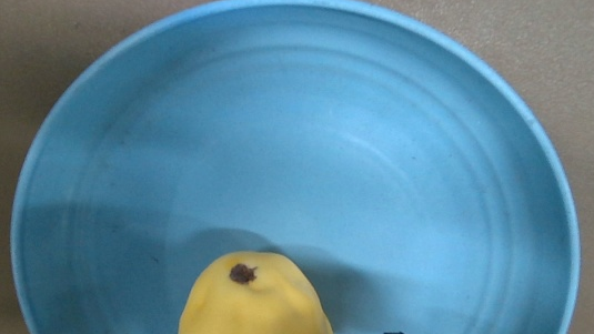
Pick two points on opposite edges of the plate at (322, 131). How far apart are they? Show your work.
Actual size ≈ 18.6 cm
Edges: (12, 226), (576, 226)
Size in pixels = 576 - 12 = 564 px
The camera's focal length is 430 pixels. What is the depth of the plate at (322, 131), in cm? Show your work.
Distance = focal length * actual size / size in pixels = 430 * 18.6 / 564 = 14.2 cm
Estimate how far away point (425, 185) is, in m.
0.152
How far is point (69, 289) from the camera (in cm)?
16.6
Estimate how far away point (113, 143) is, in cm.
15.0
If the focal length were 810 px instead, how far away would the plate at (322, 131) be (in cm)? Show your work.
Distance = focal length * actual size / size in pixels = 810 * 18.6 / 564 = 26.7 cm
